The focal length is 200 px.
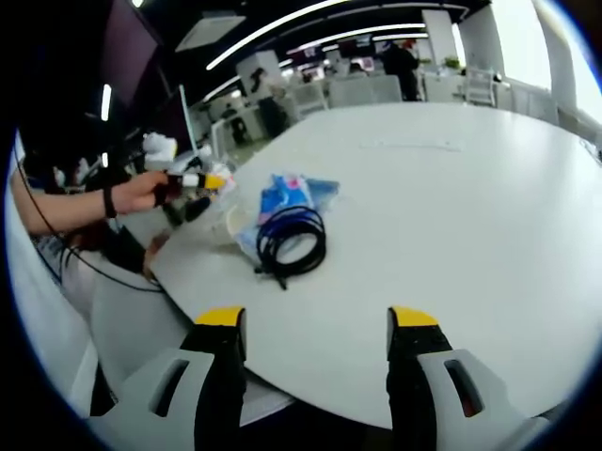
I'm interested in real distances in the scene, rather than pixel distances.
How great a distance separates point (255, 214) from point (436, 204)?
1.193 ft

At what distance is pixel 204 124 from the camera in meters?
3.901

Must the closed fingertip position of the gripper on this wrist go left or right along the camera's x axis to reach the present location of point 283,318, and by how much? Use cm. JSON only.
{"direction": "left", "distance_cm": 4.4}

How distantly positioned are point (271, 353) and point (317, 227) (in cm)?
19.9

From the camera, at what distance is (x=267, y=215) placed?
0.363m

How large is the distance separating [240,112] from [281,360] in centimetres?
466.1

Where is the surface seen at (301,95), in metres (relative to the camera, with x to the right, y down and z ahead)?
(-0.113, -1.868, 2.542)

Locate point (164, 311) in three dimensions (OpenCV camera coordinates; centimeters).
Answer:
(-28.4, 17.8, 28.4)

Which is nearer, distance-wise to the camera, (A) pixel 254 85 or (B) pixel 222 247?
(B) pixel 222 247

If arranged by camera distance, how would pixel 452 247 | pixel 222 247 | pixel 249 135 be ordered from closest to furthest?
pixel 452 247, pixel 222 247, pixel 249 135

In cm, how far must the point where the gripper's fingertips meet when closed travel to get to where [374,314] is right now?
10.9

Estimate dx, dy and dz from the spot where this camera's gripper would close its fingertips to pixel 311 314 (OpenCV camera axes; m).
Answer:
(-0.008, 0.059, 0.097)

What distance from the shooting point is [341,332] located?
197 mm

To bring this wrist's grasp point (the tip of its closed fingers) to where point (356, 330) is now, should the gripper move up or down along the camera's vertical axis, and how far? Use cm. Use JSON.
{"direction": "down", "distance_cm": 6.6}

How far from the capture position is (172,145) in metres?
0.308

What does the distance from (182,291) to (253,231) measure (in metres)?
0.195

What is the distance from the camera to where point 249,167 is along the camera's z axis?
2.222 feet

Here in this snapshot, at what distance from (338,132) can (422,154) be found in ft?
1.177

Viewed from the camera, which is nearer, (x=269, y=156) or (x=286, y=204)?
(x=286, y=204)

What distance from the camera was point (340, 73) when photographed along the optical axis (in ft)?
8.788

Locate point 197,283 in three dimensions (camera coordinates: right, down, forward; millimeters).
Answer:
(-213, 119, 324)

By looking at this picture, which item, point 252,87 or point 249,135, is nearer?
point 252,87

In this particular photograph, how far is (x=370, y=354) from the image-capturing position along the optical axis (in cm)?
16.7

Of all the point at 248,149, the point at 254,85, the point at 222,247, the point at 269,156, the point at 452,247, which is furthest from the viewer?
the point at 248,149

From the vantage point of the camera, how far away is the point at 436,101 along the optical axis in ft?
6.749

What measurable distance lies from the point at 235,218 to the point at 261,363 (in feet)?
0.863

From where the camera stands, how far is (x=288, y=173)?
0.532 meters
